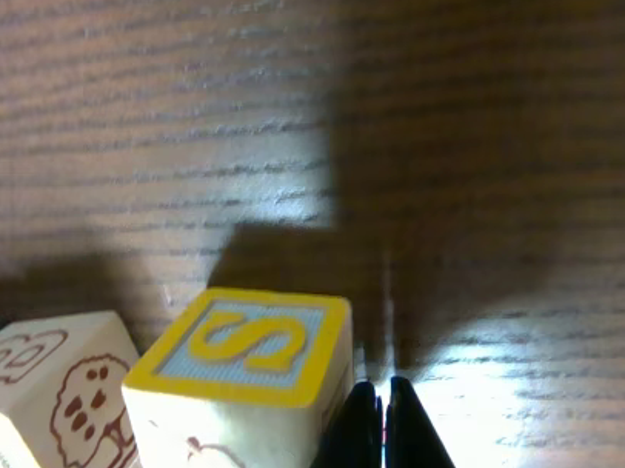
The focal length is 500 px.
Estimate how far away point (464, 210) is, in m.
0.085
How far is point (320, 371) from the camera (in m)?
0.078
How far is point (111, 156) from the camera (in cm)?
9.0
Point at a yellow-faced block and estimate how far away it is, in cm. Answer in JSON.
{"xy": [236, 387], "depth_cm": 7.6}
